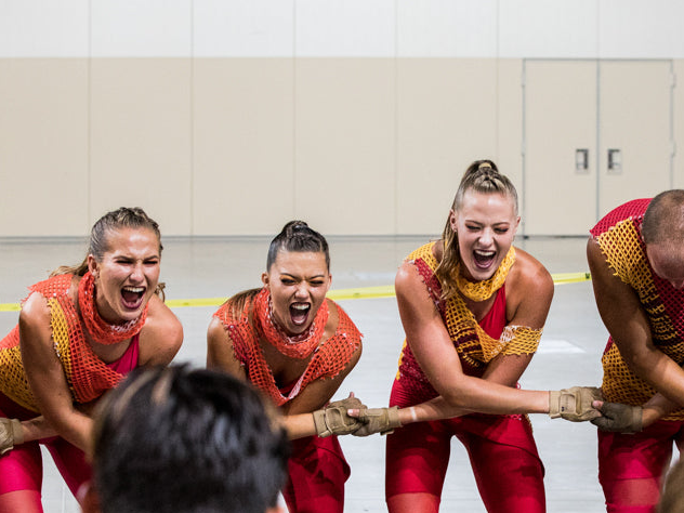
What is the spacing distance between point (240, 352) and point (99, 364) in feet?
1.42

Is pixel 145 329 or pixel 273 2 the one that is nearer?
pixel 145 329

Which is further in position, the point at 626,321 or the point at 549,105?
the point at 549,105

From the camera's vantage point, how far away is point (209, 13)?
21.4 metres

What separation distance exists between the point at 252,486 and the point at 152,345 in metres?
2.96

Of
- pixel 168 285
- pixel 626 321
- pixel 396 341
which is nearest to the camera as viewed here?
pixel 626 321

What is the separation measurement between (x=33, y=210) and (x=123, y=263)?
57.9ft

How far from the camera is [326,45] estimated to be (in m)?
21.5

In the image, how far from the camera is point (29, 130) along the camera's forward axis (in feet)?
71.3

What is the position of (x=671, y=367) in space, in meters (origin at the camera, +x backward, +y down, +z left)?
(-4.74, 0.35, -1.05)

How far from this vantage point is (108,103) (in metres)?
21.6

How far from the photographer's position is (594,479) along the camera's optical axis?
7961 mm

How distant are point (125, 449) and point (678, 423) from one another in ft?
10.8

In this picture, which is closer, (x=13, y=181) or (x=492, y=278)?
(x=492, y=278)

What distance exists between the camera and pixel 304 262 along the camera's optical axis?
4615 mm

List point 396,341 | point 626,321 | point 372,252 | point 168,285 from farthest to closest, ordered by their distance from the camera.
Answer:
point 372,252 → point 168,285 → point 396,341 → point 626,321

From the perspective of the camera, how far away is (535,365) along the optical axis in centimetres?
1076

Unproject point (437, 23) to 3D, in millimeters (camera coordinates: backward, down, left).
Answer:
(-21570, -3309, -1366)

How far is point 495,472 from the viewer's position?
188 inches

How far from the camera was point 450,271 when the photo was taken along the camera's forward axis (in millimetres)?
4776

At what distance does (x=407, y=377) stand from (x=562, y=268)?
508 inches

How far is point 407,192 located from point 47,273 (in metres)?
7.30

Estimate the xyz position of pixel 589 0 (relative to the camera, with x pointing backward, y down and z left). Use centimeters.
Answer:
(-2146, -364, -352)
